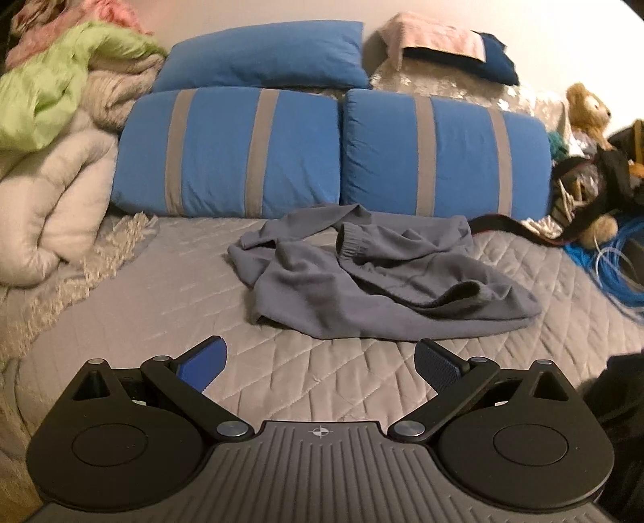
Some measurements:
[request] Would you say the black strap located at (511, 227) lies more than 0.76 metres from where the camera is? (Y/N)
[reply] N
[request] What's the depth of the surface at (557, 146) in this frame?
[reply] The camera is 0.558 metres from the surface at (557, 146).
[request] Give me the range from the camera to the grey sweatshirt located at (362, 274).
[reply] It's roughly 0.422 metres from the lens.
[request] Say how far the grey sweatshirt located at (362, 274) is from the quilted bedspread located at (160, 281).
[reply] I get 0.312 metres.
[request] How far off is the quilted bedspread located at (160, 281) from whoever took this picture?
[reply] About 0.426 metres.
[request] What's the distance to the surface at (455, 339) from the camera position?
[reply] Estimated at 0.325 metres.
